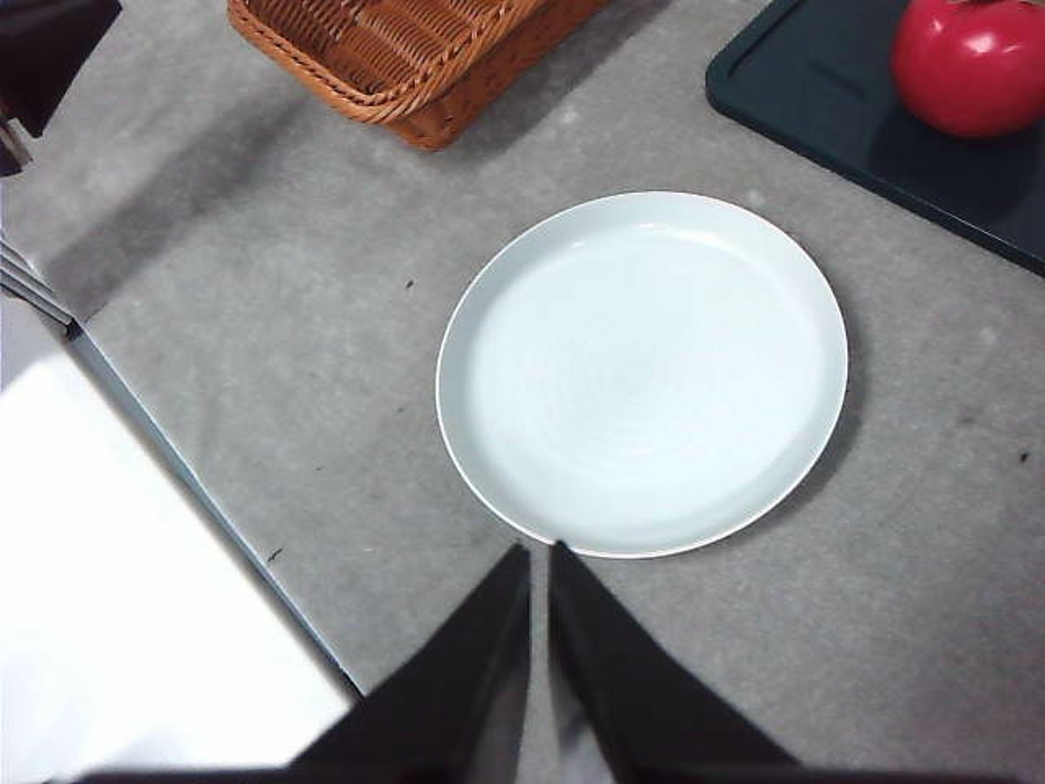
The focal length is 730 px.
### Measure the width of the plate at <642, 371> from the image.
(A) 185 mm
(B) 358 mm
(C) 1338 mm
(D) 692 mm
A

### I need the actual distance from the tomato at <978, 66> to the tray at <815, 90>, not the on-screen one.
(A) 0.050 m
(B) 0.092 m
B

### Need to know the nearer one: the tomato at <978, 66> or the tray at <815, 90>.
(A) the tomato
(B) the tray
A

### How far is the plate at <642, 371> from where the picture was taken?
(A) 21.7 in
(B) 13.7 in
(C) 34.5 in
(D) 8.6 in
B

